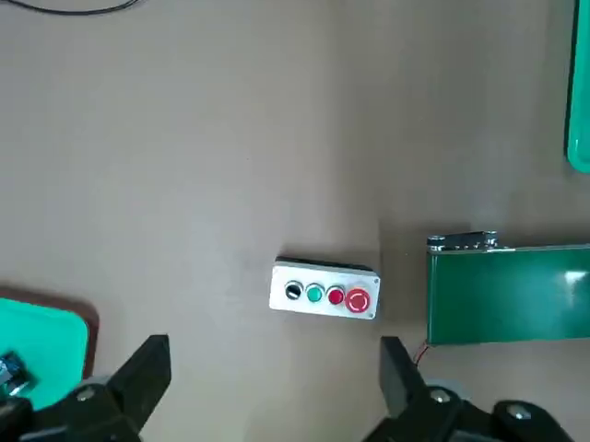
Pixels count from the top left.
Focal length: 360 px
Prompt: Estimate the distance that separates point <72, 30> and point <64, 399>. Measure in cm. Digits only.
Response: 66.6

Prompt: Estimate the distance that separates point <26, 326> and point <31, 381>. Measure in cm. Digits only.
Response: 10.6

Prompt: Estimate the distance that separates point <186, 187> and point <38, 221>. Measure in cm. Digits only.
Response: 26.6

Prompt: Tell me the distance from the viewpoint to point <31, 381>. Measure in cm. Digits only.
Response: 64.4

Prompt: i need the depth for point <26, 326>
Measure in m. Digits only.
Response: 0.629

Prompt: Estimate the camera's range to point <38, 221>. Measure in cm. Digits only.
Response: 61.1

